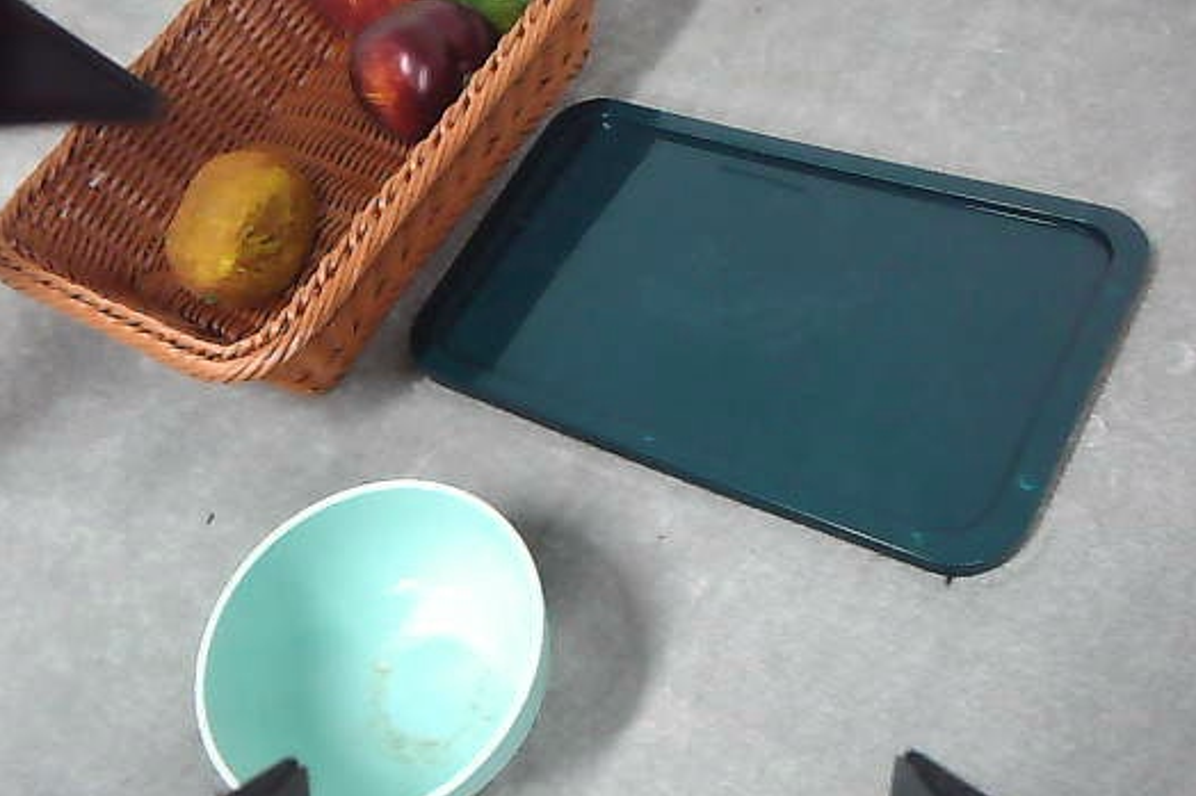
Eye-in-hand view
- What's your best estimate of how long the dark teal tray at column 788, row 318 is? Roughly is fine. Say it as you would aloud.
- twenty-seven centimetres
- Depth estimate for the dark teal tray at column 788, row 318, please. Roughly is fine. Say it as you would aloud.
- forty-one centimetres
